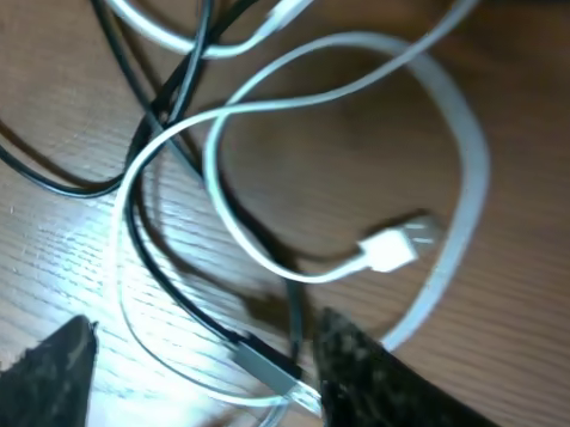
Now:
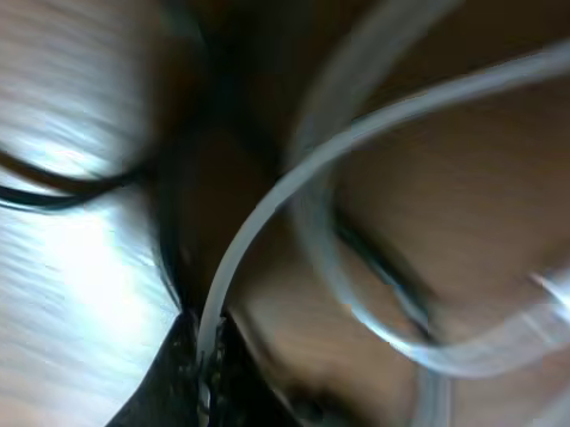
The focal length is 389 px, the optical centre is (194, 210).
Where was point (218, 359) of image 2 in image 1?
on the gripper
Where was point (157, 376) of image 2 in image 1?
on the gripper
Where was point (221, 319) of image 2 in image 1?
on the gripper
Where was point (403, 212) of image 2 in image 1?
[286, 242]
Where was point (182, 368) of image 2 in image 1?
on the gripper
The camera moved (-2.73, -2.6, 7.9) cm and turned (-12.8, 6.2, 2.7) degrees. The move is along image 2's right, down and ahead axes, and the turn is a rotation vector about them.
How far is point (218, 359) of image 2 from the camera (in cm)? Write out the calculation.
In image 1: it moves with the camera, so can't triangulate
Depth ≈ 7.5 cm
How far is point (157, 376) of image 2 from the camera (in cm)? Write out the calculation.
In image 1: it moves with the camera, so can't triangulate
Depth ≈ 6.4 cm
